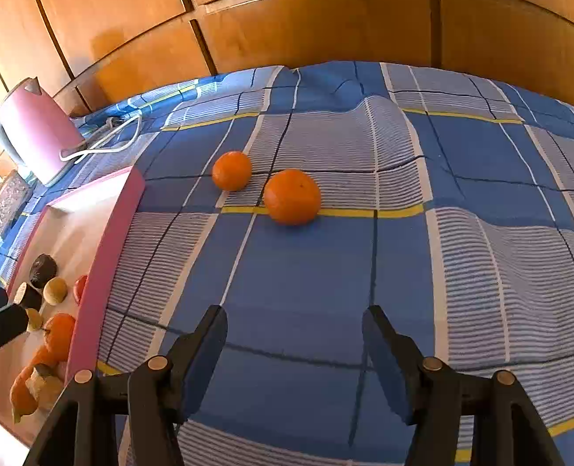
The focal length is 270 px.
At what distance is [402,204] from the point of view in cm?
18.4

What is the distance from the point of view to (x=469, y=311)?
121 mm

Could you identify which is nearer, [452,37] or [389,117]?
[389,117]

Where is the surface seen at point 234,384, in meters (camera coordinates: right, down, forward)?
(-0.030, 0.084, 0.131)

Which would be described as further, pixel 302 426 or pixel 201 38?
pixel 201 38

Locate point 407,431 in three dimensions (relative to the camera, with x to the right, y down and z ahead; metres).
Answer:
(0.058, 0.097, 0.096)

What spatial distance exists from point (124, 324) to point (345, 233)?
6.96 inches

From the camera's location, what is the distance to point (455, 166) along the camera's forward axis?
19.9 cm

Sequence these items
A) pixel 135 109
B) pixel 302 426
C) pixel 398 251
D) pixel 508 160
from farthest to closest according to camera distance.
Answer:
pixel 135 109 → pixel 508 160 → pixel 398 251 → pixel 302 426

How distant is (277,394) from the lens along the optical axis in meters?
0.124

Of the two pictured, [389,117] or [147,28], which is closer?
[389,117]

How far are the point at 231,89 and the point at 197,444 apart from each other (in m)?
0.435

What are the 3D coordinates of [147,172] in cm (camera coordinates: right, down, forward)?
(-17.3, -7.5, 29.8)

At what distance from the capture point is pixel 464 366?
0.105 meters

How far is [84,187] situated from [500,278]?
0.418m

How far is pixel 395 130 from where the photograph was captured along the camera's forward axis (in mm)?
218

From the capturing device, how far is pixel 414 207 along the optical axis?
176mm

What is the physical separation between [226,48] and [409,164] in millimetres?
383

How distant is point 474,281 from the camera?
12.8 cm

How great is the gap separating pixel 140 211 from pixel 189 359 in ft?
0.737

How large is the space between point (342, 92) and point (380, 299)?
0.839 ft

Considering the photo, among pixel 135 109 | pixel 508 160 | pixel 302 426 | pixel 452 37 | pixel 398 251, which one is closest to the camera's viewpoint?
pixel 302 426

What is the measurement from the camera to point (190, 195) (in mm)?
249
